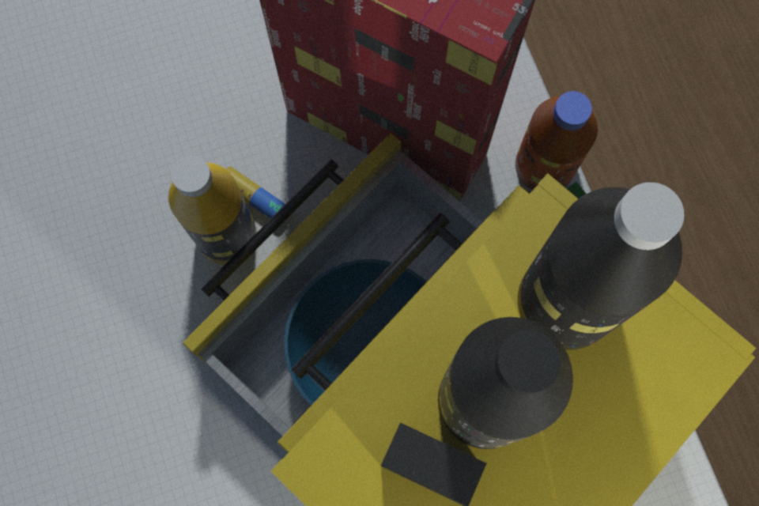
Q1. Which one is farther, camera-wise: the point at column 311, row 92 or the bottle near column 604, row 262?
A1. point at column 311, row 92

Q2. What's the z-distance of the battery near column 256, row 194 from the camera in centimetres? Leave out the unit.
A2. 86.8

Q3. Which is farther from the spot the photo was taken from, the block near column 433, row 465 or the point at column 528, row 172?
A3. point at column 528, row 172

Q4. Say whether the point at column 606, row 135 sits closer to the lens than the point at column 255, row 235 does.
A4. No

